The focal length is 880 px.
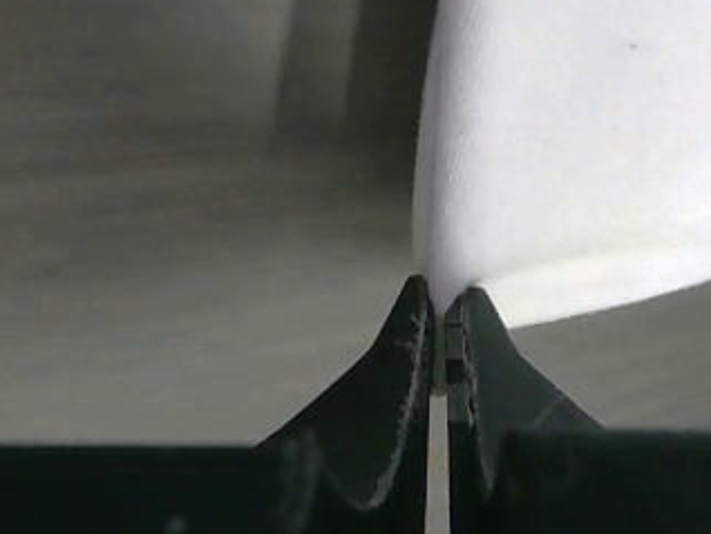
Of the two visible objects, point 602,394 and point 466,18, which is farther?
point 602,394

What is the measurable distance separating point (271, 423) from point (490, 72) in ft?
0.276

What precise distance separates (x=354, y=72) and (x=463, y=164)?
24 mm

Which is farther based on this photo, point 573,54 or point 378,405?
point 573,54

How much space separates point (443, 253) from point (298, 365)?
4.1cm

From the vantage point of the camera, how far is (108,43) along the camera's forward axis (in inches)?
5.00

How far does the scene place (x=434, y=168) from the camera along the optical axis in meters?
0.150

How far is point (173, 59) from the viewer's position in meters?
0.132

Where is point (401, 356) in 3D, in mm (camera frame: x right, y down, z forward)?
(6, 11, 109)

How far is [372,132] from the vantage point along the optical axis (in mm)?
153

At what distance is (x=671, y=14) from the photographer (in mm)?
152

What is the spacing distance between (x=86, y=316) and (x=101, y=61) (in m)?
0.044

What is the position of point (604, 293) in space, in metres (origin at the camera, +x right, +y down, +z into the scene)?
(0.052, 0.006, 0.179)

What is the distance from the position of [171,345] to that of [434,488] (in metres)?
0.096

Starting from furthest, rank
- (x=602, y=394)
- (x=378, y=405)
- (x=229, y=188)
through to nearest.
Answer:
(x=602, y=394)
(x=229, y=188)
(x=378, y=405)

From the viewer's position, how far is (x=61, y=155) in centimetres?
13.4

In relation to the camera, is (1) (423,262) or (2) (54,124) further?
(1) (423,262)

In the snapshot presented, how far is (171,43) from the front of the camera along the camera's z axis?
0.428 ft

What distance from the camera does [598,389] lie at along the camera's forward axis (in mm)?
223

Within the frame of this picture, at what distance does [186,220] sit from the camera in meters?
0.148

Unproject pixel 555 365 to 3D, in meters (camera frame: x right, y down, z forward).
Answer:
(0.048, 0.024, 0.210)

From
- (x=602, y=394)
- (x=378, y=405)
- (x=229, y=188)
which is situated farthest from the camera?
(x=602, y=394)
